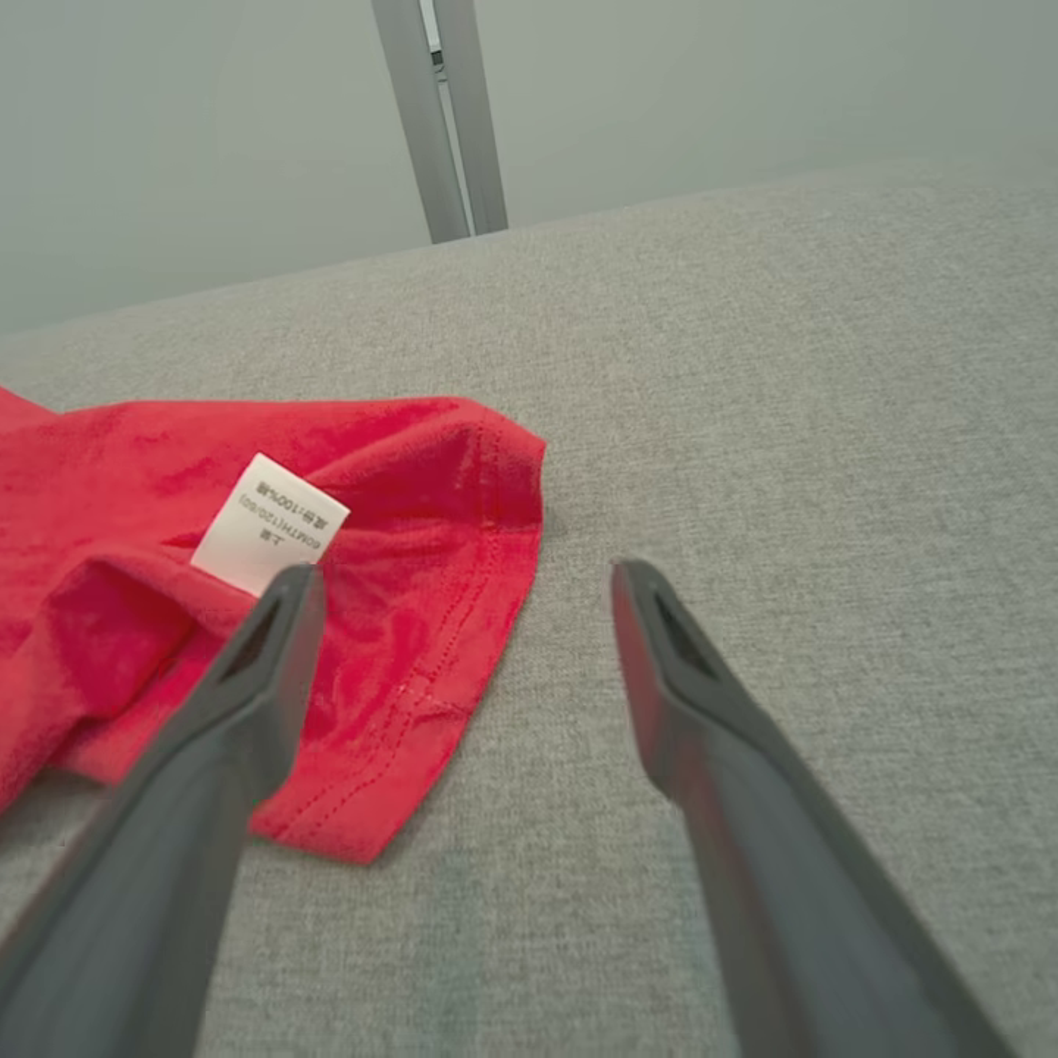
Q: Tell me the distance from the camera to the white care label located at (274,526).
A: ~17.1cm.
Q: How far should the jaws open to grab the white care label located at (274,526)?
A: ~2.4cm.
